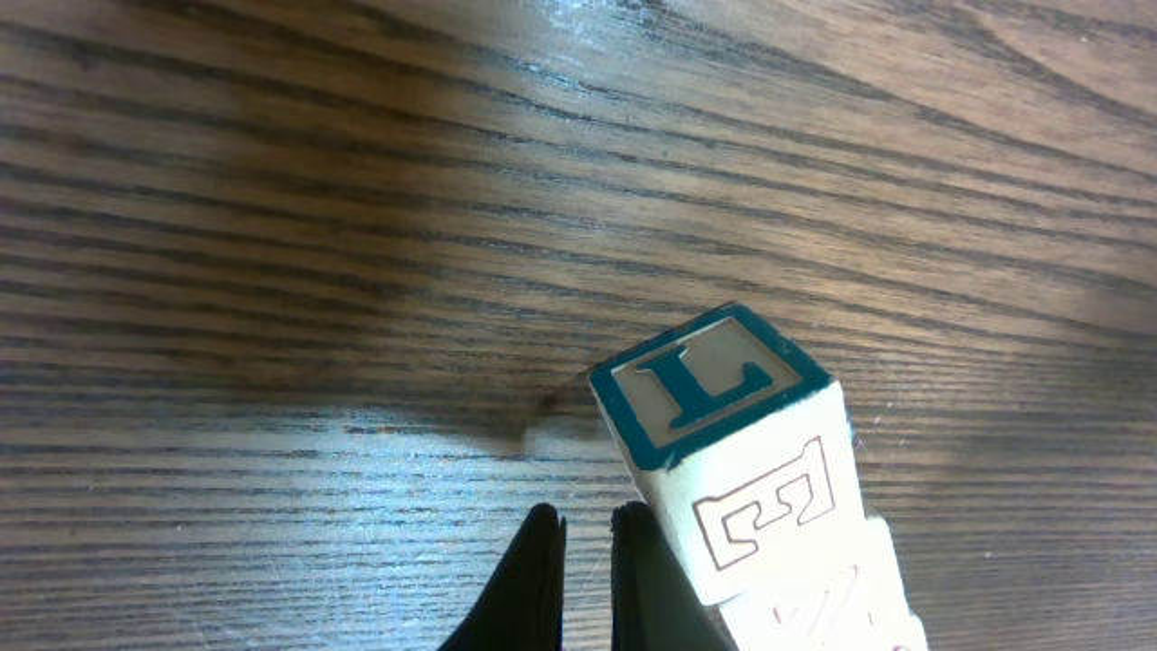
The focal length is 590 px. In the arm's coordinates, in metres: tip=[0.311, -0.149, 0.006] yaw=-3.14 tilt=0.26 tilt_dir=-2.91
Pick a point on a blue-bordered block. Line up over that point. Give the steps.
Blue-bordered block: pixel (720, 404)
Spot straight below the gripper: (554, 474)
Error right in the image ≈ 0.019 m
Error up in the image ≈ 0.026 m
Image right, in the arm's axes = (cos(yaw), sin(yaw)) = (cos(-3.14), sin(-3.14)) = (-1.000, -0.002)
Image up, in the arm's axes = (-sin(yaw), cos(yaw)) = (0.002, -1.000)
Move = error right × image right + error up × image up = 0.019 × (-1.000, -0.002) + 0.026 × (0.002, -1.000) = (-0.019, -0.026) m
Target = tip + move = (0.311, -0.149) + (-0.019, -0.026) = (0.292, -0.175) m
Distance to move = √((-0.019)² + (-0.026)²) = 0.032 m
Lined up to begin with (within 0.02 m)? 0.032 ≥ 0.02, so no
